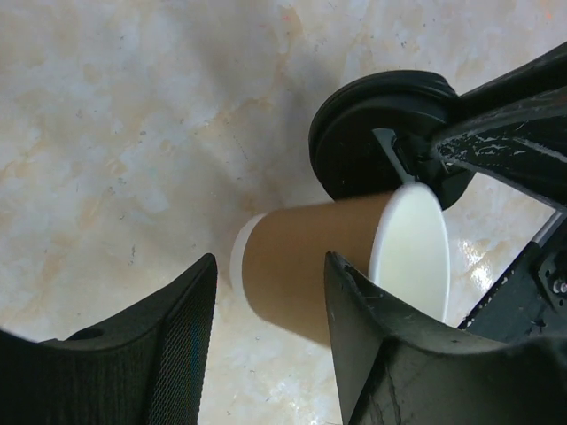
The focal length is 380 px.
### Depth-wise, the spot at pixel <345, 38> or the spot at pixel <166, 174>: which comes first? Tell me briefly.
The spot at pixel <166, 174>.

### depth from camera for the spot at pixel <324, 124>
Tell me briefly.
The spot at pixel <324, 124> sits about 0.198 meters away.

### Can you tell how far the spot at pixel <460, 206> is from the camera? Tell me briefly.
Looks like 0.316 meters.

